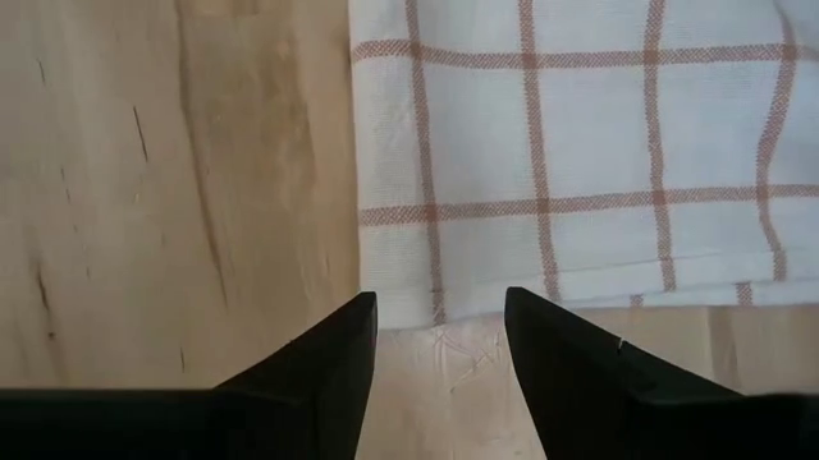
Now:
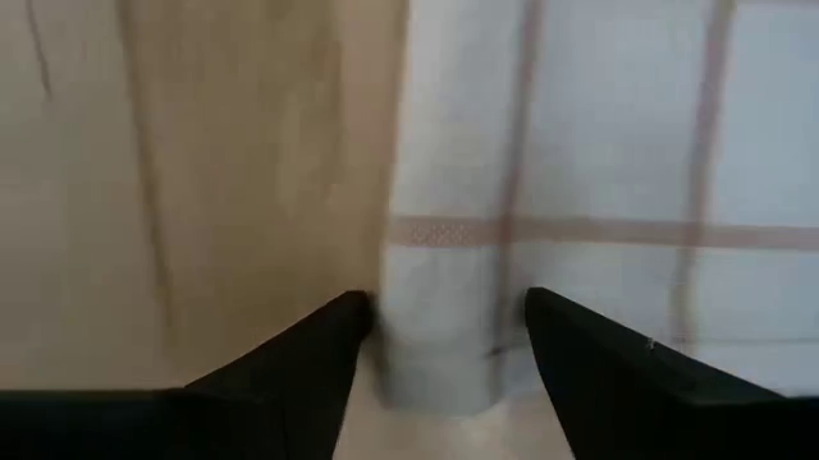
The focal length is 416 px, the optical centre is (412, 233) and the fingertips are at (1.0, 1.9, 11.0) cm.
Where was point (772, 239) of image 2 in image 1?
[593, 203]
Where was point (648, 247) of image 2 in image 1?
[519, 216]
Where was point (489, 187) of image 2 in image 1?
[415, 188]
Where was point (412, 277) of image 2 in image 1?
[376, 246]
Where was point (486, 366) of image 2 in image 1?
[429, 299]
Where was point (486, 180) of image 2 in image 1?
[412, 185]
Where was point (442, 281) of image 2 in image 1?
[394, 246]
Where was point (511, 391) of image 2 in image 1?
[447, 312]
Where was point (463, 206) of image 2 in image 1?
[400, 200]
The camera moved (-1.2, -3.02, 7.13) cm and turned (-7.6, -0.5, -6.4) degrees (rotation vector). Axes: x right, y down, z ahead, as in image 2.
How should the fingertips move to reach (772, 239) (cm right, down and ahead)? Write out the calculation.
In image 1: (593, 203)
Lens distortion: small
Corrected for the turn = (593, 203) rotated by (7.6, 0.5, 6.4) degrees = (606, 168)
Disparity in x = 606 - 772 = -166 px
Pixels from centre = 606 - 412 = 194 px
Depth = (focal length * move right - pixels from centre * move ahead) / disparity = (416 * (-1.2) - 194 * 7.13) / (-166) = (-499.2 - 1383.22) / (-166) = -1882.42 / (-166) = 11.3 cm
Right of the camera = (x - centre x) * depth / focal length = (772 - 412) * 11.3 / 416 = 9.8 cm
Down from the camera = (y - centre y) * depth / focal length = (239 - 233) * 11.3 / 416 = 0.2 cm
From the fingertips = (right, down, depth) - fingertips = (9.8, 0.2, 11.3) - (1.0, 1.9, 11.0) = (8.8, -1.7, 0.3) cm
Between the fingers? no
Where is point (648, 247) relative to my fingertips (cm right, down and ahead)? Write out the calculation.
In image 1: (519, 216)
Lens distortion: small
Corrected for the turn = (519, 216) rotated by (7.6, 0.5, 6.4) degrees = (529, 173)
Disparity in x = 529 - 648 = -119 px
Pixels from centre = 529 - 412 = 117 px
Depth = (focal length * move right - pixels from centre * move ahead) / disparity = (416 * (-1.2) - 117 * 7.13) / (-119) = (-499.2 - 834.21) / (-119) = -1333.41 / (-119) = 11.2 cm
Right of the camera = (x - centre x) * depth / focal length = (648 - 412) * 11.2 / 416 = 6.4 cm
Down from the camera = (y - centre y) * depth / focal length = (247 - 233) * 11.2 / 416 = 0.4 cm
From the fingertips = (right, down, depth) - fingertips = (6.4, 0.4, 11.2) - (1.0, 1.9, 11.0) = (5.4, -1.5, 0.2) cm
Between the fingers? no
